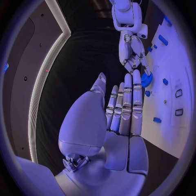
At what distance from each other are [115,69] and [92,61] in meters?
0.334

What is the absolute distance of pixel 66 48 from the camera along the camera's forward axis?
3.210 ft

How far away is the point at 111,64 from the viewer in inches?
25.46

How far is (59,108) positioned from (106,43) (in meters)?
1.111

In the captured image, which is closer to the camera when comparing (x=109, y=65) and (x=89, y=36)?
(x=109, y=65)

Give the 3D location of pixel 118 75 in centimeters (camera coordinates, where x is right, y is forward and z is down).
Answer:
(22.3, 60.7, -21.3)

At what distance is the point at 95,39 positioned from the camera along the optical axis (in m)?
0.804

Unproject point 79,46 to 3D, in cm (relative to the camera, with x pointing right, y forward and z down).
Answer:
(-38.5, 86.2, -80.9)

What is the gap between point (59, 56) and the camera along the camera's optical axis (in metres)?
0.995

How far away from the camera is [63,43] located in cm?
106.1

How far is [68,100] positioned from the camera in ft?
2.257

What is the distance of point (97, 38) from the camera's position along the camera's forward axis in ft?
2.621

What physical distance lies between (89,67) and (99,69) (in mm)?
143

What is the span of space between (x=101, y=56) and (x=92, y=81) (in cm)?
33.3

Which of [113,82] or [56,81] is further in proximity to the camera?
[56,81]

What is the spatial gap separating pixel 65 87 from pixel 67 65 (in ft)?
1.124

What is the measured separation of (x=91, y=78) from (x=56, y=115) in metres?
0.706

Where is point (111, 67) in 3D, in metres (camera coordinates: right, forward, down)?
(0.151, 0.641, -0.303)

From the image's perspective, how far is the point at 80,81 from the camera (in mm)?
694

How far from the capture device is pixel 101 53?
0.711 metres

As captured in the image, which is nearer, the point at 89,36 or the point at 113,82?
the point at 113,82
